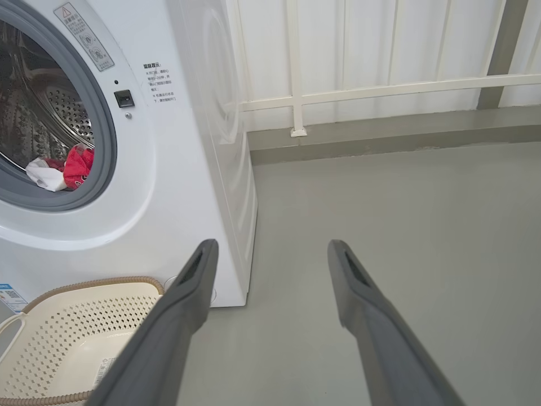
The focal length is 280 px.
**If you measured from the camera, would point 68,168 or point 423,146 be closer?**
point 68,168

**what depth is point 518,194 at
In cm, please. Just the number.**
89.7

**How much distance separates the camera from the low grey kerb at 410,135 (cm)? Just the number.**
121.8

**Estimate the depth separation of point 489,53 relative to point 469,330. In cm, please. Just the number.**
56.9

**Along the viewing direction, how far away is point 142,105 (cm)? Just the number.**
39.5

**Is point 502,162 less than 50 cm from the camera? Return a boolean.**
false

